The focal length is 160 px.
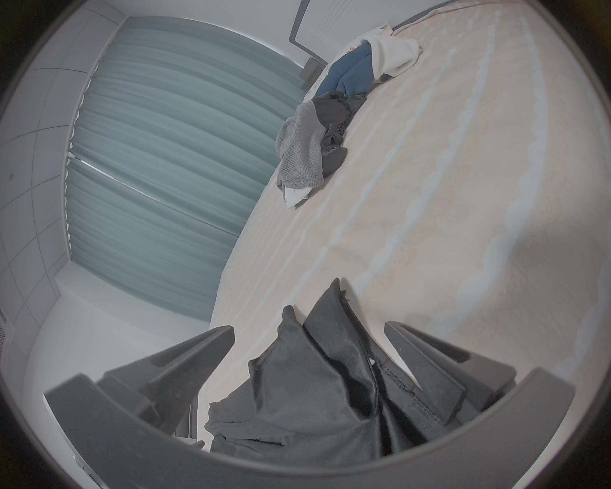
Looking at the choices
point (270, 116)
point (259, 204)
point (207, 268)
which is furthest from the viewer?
point (207, 268)

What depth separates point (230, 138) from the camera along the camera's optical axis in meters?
1.238

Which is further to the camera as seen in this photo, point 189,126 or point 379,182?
point 189,126

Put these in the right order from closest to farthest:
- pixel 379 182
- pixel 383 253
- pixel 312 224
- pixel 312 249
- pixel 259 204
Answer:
pixel 383 253 < pixel 379 182 < pixel 312 249 < pixel 312 224 < pixel 259 204

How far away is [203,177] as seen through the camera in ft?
4.396

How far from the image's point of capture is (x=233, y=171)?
1384 millimetres

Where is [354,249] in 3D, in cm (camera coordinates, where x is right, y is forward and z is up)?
(5.4, 17.4, -0.5)

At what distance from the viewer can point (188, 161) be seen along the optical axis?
1.223 m

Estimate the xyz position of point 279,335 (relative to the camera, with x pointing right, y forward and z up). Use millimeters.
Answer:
(-35, 211, -125)

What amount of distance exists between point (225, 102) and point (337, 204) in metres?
1.603

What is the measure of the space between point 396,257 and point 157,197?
78.48 inches

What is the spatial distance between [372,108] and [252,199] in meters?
1.463

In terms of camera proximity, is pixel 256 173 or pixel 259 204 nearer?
pixel 259 204

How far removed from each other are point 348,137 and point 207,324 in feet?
9.838

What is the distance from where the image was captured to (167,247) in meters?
1.564

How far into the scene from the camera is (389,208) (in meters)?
0.154

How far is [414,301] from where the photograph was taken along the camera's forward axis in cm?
10.1

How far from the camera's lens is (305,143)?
0.271 metres

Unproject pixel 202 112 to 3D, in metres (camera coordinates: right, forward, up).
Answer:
(-0.888, 1.047, 1.140)

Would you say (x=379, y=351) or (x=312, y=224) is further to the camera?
(x=312, y=224)

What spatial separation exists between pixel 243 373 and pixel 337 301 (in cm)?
29.9

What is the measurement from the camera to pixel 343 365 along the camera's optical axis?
0.115m

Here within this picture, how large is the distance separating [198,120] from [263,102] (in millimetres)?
593
